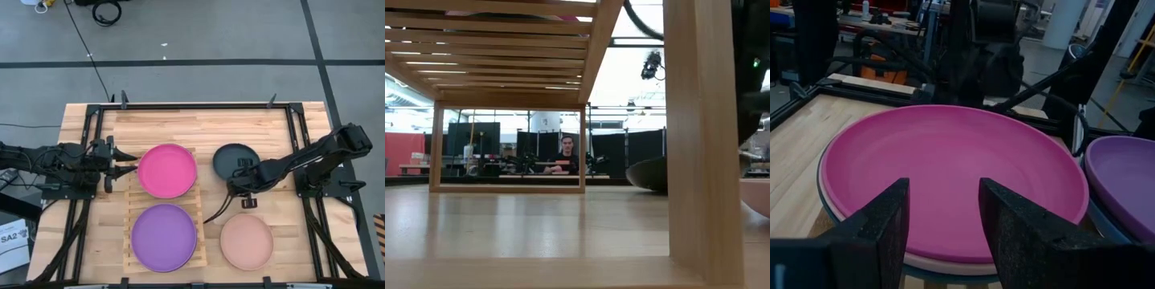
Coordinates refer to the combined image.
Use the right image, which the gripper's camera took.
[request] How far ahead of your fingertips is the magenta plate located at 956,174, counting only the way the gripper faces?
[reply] Approximately 11.5 centimetres
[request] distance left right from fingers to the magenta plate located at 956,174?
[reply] Right by 1.8 centimetres
